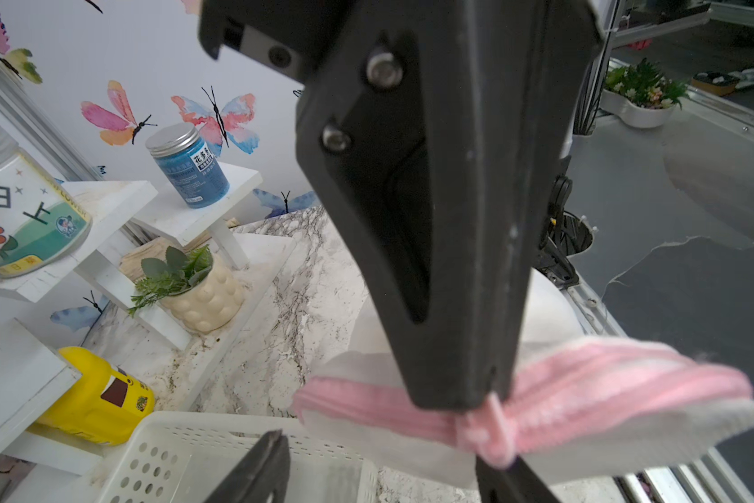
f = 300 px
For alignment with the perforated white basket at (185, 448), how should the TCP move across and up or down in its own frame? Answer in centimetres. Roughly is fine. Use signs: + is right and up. (-23, -24)
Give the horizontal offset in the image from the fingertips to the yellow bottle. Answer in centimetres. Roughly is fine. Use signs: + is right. -31
